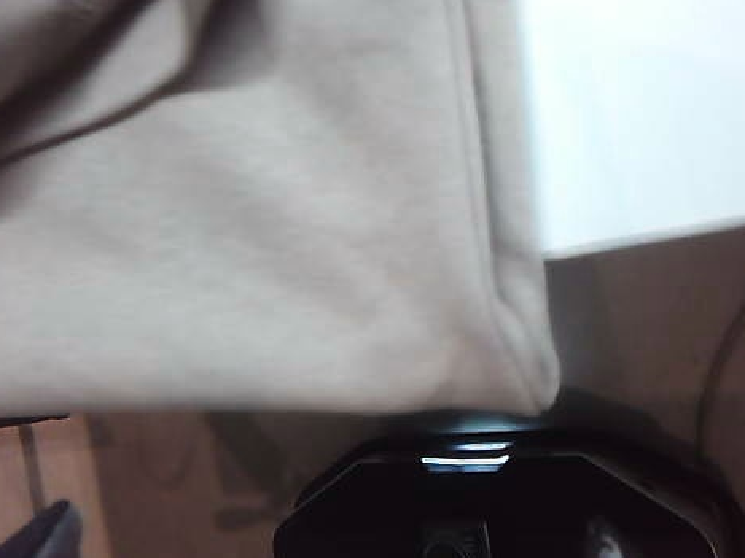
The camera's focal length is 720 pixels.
Q: how far up or down should you move the gripper, in its own frame, to line up on the fabric at (206, 145), in cm?
A: up by 2.3
Q: Estimate the distance between the camera and the fabric at (206, 145). Report lengths in cm. Number only.
A: 14.6
Q: Where's the fabric at (206, 145) relative to the claw, left or right?
A: left
